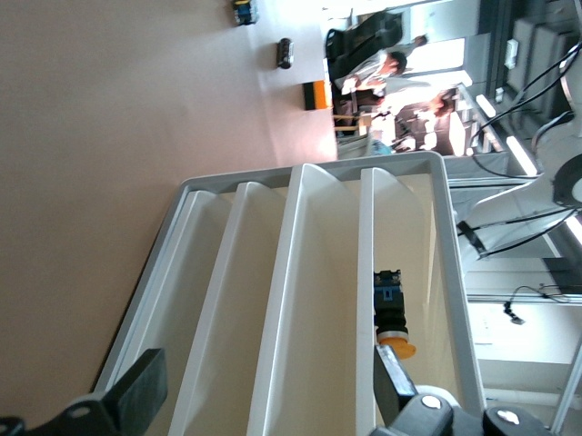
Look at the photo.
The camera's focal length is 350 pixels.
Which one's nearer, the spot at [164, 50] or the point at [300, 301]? The point at [300, 301]
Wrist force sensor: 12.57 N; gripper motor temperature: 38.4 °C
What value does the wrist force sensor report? 12.57 N
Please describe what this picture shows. The picture shows a grey-rimmed bin with pale dividers beside a tabletop, with a black object with an orange disc inside the bin, dark gripper parts at the lower edge, and people in the background.
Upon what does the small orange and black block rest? The orange and black block rests on the brown tabletop.
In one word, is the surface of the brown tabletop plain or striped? Plain
